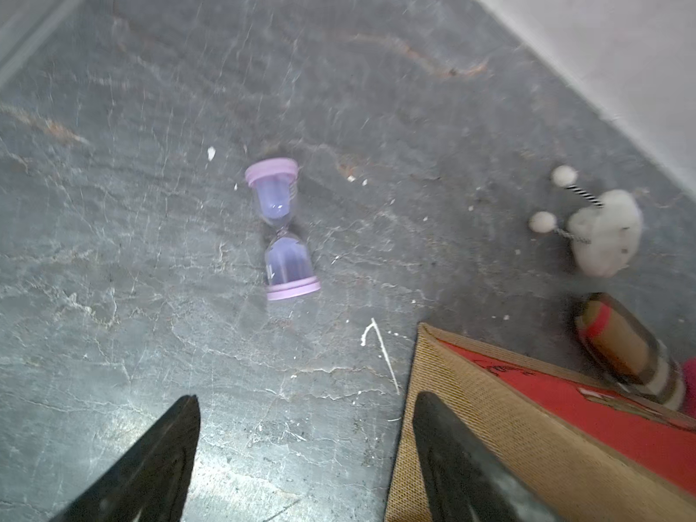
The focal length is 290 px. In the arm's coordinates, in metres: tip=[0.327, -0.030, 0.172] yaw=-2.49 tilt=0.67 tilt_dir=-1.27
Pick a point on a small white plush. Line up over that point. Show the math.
Small white plush: pixel (610, 225)
Spot straight below the gripper: (258, 344)
Gap right in the picture ~ 0.359 m
Gap up in the picture ~ 0.103 m
Picture right, in the arm's axes = (cos(yaw), sin(yaw)) = (cos(-2.49), sin(-2.49)) = (-0.795, -0.606)
Picture up, in the arm's axes = (-sin(yaw), cos(yaw)) = (0.606, -0.795)
Move = gap right * picture right + gap up * picture up = 0.359 * (-0.795, -0.606) + 0.103 * (0.606, -0.795) = (-0.223, -0.299) m
New position = tip + move = (0.327, -0.030) + (-0.223, -0.299) = (0.104, -0.329) m
Distance to move = sqrt((-0.223)**2 + (-0.299)**2) = 0.373 m
Lined up before the move (within 0.02 m)? 0.373 >= 0.02, so no
